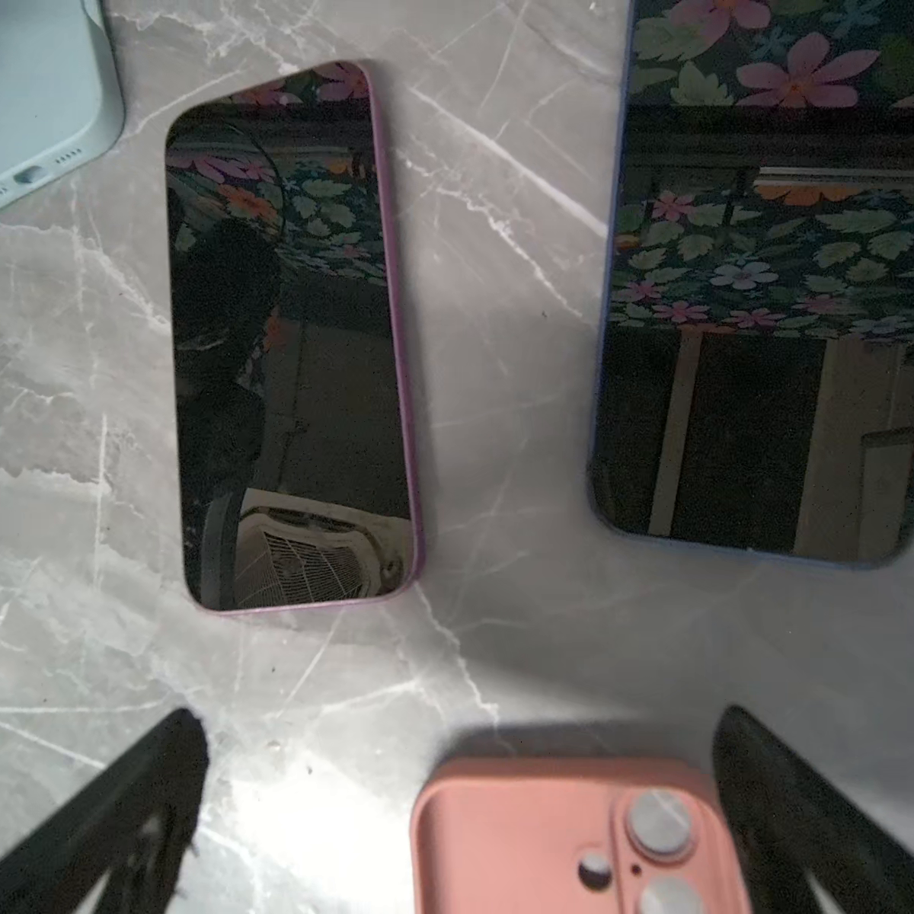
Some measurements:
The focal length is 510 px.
Query: Between the blue-edged phone at pixel x=766, y=300 and the pink-edged phone at pixel x=290, y=341, which has the larger pixel column number, counting from the image's left edge: the blue-edged phone at pixel x=766, y=300 or the pink-edged phone at pixel x=290, y=341? Format: JSON
Result: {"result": "the blue-edged phone"}
Query: If a pointer moved straight across the picture from left to right, would it pass the blue-edged phone at pixel x=766, y=300 before the pink-edged phone at pixel x=290, y=341? Format: JSON
Result: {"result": "no"}
